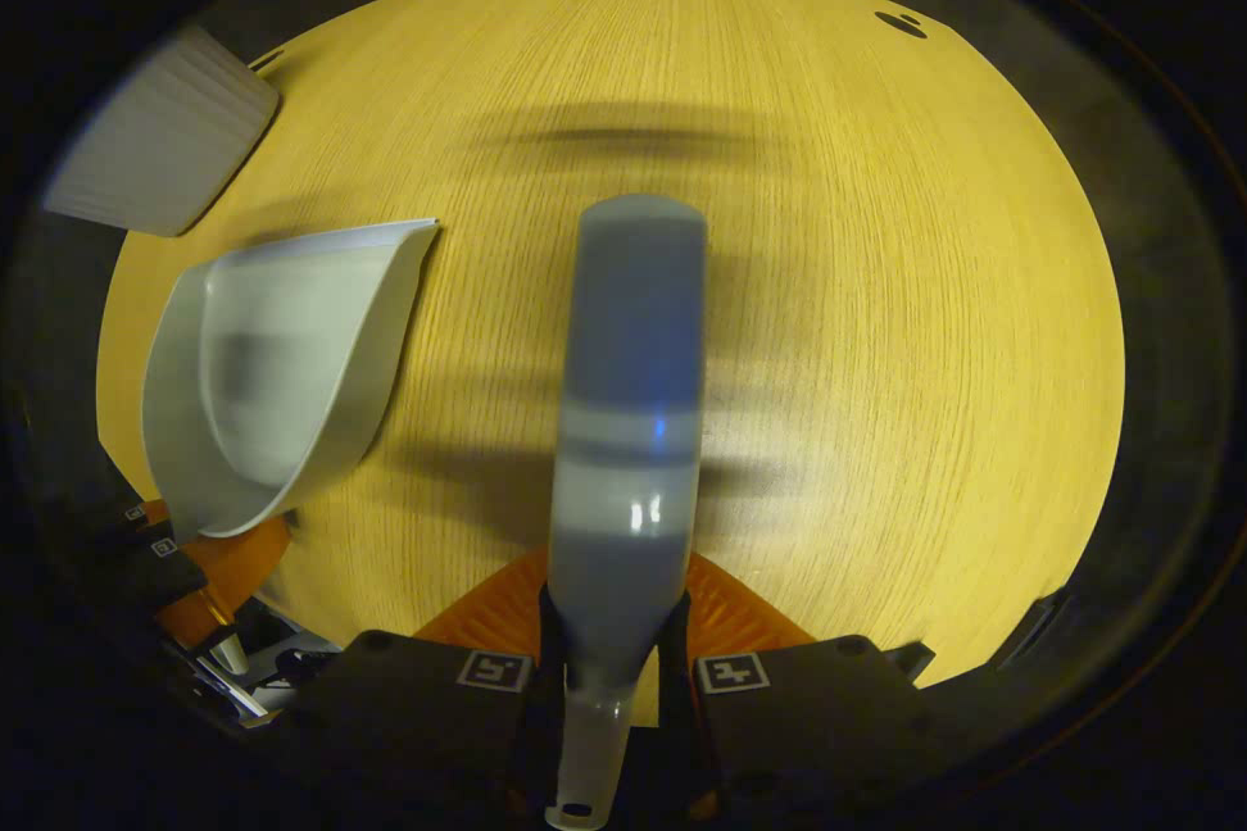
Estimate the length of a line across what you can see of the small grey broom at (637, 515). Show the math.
Real size ~ 3.7 cm
Edges: (550, 508), (694, 520)
Size in the image = sqrt((694 - 550)**2 + (520 - 508)**2) = 144 px
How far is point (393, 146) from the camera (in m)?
0.169
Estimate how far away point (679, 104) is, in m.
0.152
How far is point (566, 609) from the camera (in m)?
0.095
